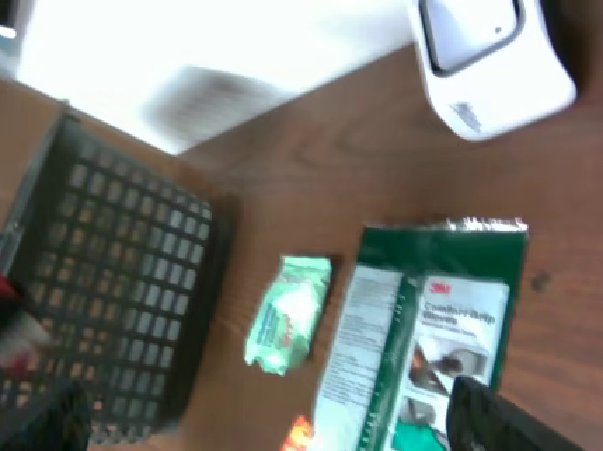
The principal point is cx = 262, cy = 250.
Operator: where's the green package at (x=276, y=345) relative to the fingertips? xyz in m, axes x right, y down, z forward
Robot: (0.015, 0.063, 0.372)
